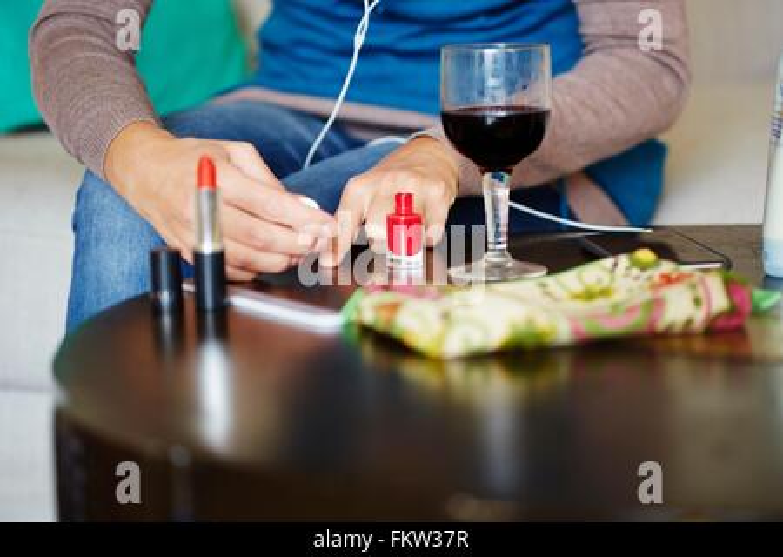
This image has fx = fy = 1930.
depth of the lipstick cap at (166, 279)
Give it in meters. About 1.155 m
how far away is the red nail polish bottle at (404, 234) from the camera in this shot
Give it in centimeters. About 123.8 cm
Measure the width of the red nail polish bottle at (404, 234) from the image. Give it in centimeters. About 2.2 cm
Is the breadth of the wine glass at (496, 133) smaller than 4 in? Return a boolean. True
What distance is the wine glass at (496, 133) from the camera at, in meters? About 1.231 m
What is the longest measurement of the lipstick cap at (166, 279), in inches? About 1.5 in
